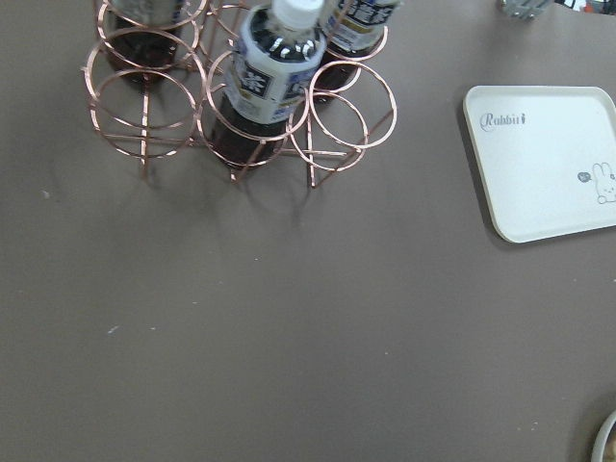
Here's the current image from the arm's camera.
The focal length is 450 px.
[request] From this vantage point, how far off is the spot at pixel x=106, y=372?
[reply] 389 millimetres
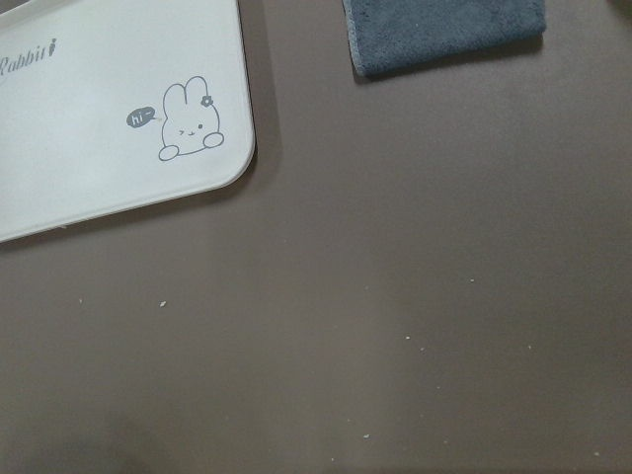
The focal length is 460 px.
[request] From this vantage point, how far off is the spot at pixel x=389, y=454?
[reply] 294 millimetres
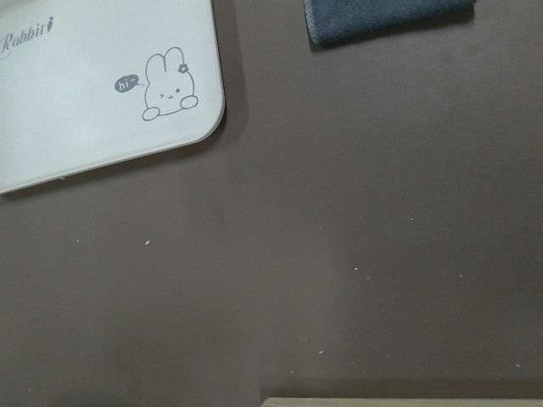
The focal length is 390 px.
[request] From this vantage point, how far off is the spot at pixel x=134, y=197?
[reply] 374 millimetres
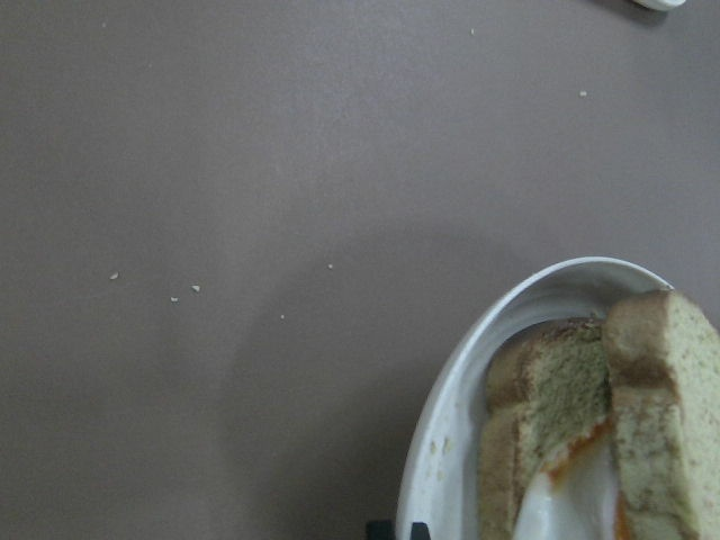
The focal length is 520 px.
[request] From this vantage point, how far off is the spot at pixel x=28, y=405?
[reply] 172 millimetres
